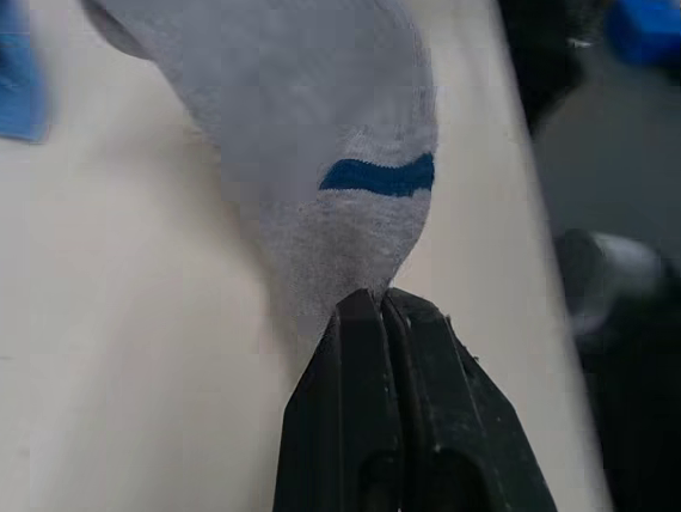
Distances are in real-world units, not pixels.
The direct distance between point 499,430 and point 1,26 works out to 0.259 m.
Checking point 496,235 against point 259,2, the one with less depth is point 259,2.
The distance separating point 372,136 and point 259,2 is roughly 0.061 m.
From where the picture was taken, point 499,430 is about 0.061 m away.
